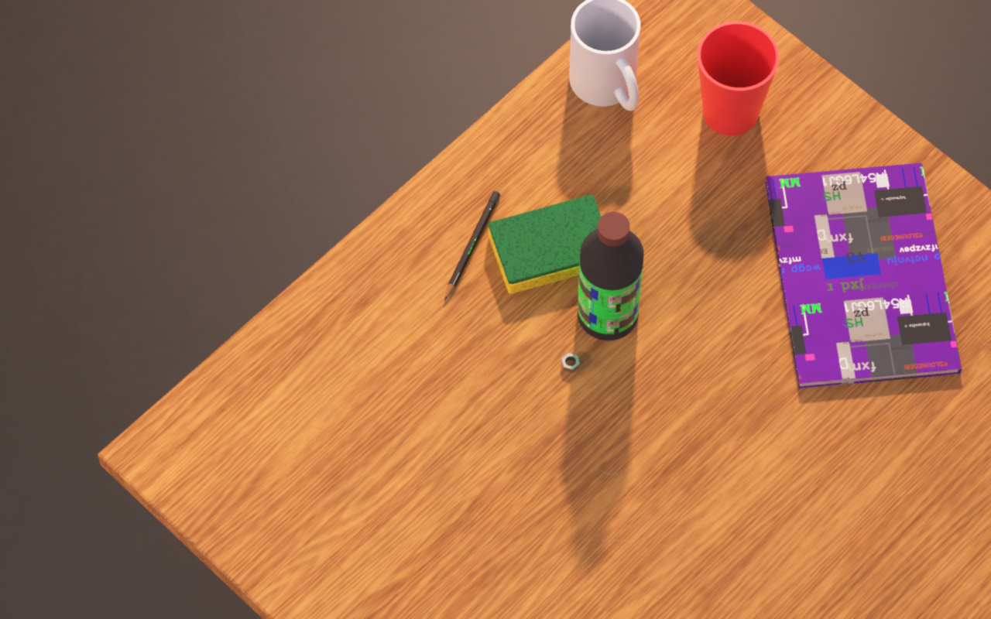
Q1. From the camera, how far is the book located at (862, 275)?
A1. The depth is 9.3ft.

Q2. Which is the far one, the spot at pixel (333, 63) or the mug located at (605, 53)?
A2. It would be the spot at pixel (333, 63).

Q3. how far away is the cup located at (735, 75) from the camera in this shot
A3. Depth: 9.6ft.

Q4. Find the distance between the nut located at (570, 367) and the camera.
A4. It's about 9.2ft away.

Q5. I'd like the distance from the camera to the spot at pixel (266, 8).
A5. The depth is 12.3ft.

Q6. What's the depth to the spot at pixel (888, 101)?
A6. Approximately 12.1ft.

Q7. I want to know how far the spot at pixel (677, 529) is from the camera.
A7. The depth is 8.9ft.

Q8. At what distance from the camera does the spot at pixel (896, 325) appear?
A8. Estimated at 9.2ft.

